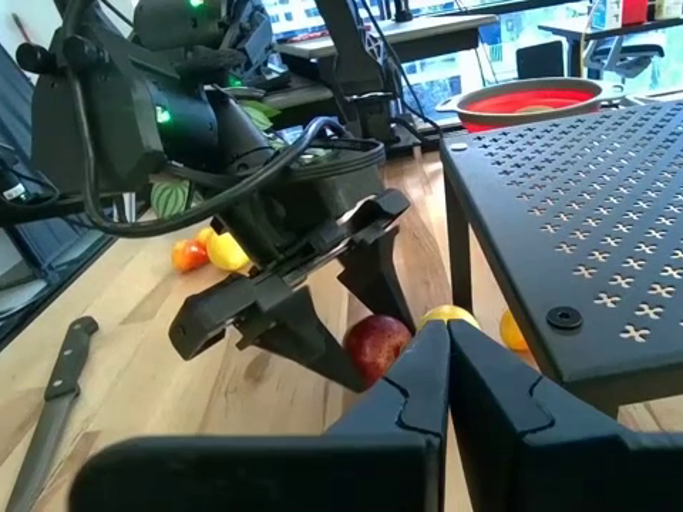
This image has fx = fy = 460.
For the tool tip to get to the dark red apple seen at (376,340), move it 0.032 m to the left, 0.094 m down and 0.156 m forward.
